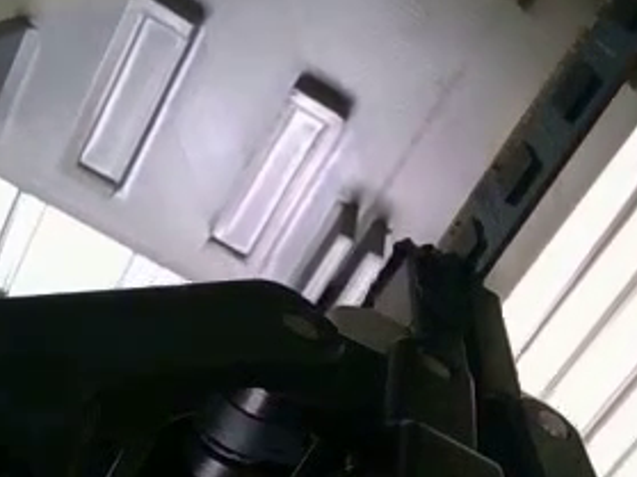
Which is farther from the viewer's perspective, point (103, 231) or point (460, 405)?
point (103, 231)

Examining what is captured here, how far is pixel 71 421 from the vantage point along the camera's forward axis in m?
0.080

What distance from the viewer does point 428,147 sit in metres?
0.266

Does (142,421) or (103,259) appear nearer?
(142,421)

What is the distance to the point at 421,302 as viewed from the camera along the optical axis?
0.461 feet

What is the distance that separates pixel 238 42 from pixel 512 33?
7.6 cm

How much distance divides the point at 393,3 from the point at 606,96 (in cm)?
12.1

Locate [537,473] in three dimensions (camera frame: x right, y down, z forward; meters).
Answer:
(0.027, 0.029, 0.107)

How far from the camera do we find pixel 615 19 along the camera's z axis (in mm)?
147

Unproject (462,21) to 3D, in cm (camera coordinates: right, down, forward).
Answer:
(4.0, -5.9, 25.3)

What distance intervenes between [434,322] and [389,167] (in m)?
0.138

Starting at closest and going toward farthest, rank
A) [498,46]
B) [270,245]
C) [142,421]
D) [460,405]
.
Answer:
[142,421], [460,405], [498,46], [270,245]

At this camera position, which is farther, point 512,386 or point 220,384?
point 512,386

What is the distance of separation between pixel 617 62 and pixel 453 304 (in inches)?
1.80

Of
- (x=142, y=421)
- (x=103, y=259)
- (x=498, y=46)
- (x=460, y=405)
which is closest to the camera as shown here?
(x=142, y=421)

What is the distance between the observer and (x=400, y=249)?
163 millimetres

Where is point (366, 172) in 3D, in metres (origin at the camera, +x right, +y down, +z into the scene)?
(0.015, -0.019, 0.271)

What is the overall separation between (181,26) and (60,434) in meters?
0.190

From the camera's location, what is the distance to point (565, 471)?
0.356ft

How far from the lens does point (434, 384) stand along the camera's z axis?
0.114 meters

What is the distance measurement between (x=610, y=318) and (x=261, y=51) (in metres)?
0.138

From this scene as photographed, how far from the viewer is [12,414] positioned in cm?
7.9

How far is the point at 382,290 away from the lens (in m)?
0.164
